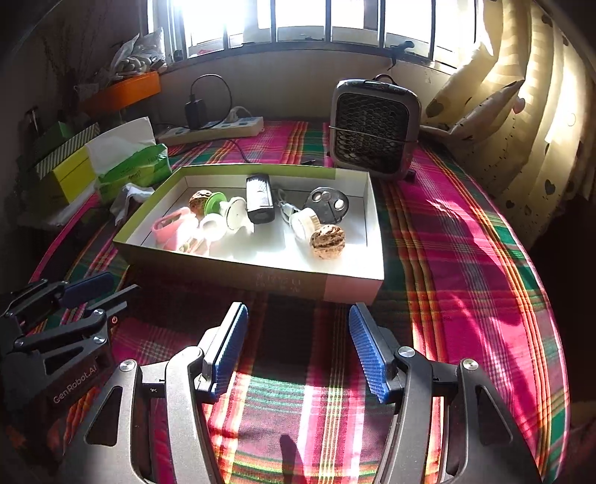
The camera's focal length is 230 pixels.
- The box located at (350, 289) vs the surface at (440, 366), which is nearer the lens?
- The surface at (440, 366).
- I'd like the distance from the camera to the surface at (396, 263).
- 19.4 centimetres.
- Along the viewing direction, how far away is the surface at (472, 191)?
- 29.4 centimetres.
- Work out how far the surface at (192, 257) is from the camera's viewpoint.
- 15.6 centimetres.
